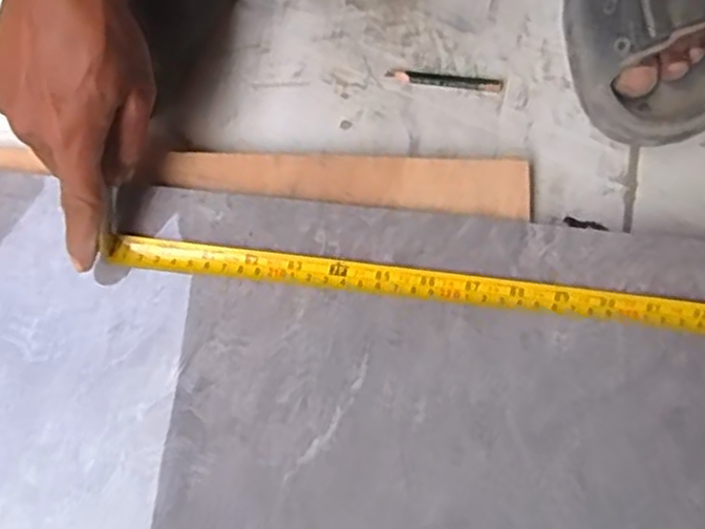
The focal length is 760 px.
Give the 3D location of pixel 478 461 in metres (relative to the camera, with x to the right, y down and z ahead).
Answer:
(0.069, 0.108, 0.420)

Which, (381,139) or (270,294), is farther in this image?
(381,139)

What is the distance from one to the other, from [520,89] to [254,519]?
308 millimetres

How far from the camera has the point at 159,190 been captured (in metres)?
0.450

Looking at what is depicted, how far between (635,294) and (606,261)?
24 mm

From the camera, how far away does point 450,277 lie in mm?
440

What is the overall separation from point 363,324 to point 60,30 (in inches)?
8.61

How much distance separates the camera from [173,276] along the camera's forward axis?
0.440 meters

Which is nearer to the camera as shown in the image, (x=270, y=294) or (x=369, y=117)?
(x=270, y=294)

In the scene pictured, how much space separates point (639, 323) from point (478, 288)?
92mm

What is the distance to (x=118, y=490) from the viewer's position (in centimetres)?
41.4

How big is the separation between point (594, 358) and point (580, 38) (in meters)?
0.195

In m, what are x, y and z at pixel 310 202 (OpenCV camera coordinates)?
(-0.026, -0.036, 0.448)

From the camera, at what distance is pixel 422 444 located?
42.3 cm

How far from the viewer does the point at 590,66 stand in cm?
47.1

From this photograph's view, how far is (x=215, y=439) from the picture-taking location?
16.61 inches

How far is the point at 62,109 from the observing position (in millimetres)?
363

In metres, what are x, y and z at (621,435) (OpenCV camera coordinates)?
(0.147, 0.094, 0.425)

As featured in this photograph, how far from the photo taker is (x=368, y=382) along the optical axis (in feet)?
1.408

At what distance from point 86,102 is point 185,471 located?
0.204 meters
